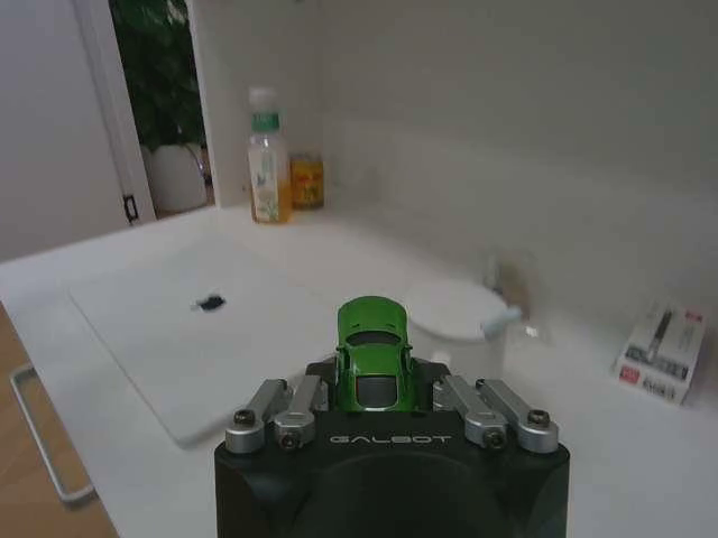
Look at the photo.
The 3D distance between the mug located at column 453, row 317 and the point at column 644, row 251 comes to 0.34 metres.
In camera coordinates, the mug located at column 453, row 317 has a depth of 0.33 metres.
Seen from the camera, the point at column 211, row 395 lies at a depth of 0.38 metres.
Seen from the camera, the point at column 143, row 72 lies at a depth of 2.24 metres.
